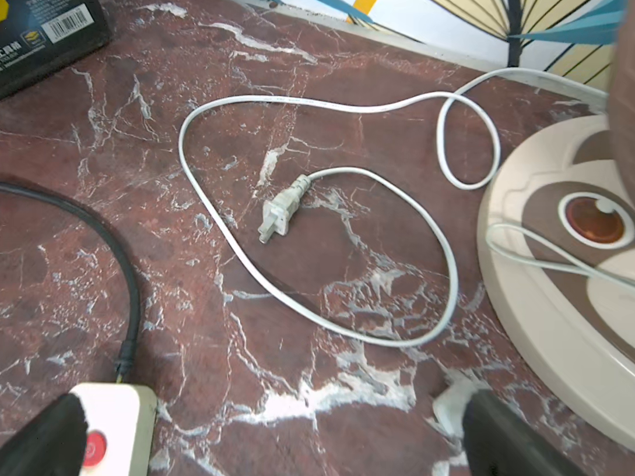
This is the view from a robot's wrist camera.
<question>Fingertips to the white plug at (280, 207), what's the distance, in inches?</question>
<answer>7.3 in, roughly.</answer>
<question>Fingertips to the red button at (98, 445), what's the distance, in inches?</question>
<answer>7.0 in, roughly.</answer>
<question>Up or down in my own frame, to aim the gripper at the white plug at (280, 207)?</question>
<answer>Shift down.</answer>
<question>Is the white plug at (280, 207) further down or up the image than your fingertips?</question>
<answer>The white plug at (280, 207) is further up in the image.</answer>
